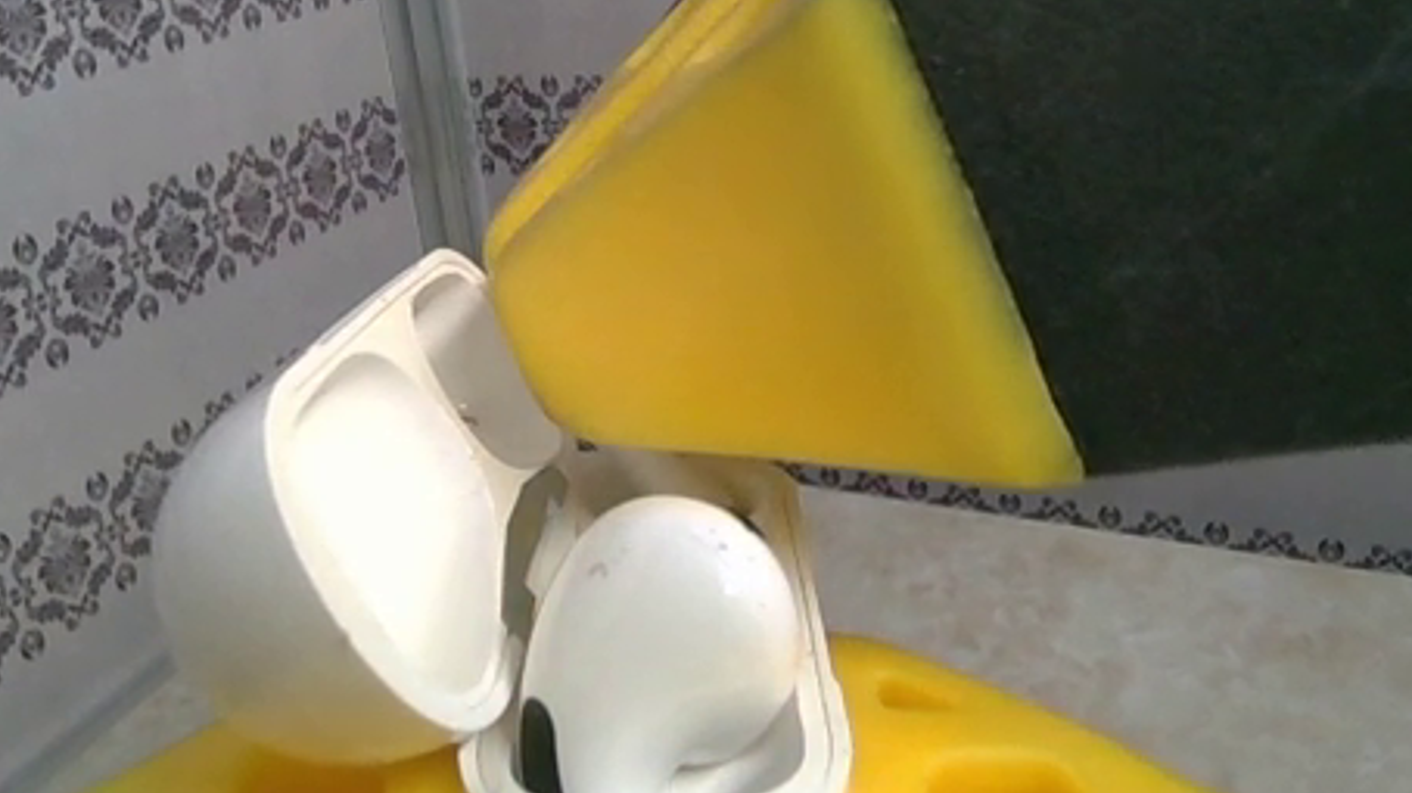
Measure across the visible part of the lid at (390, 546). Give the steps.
True size ~ 2.1 cm
Edge pixels: (264, 388), (512, 700)
Size in the image = sqrt((512 - 264)**2 + (700 - 388)**2) = 399 px
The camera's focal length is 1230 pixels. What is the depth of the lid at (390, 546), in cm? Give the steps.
Depth = focal length * true size / size in the image = 1230 * 2.1 / 399 = 6.5 cm
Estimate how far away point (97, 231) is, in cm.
62.8
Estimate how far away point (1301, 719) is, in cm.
52.5
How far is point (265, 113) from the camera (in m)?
0.73
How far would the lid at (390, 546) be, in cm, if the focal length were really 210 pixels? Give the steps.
Depth = focal length * true size / size in the image = 210 * 2.1 / 399 = 1.1 cm
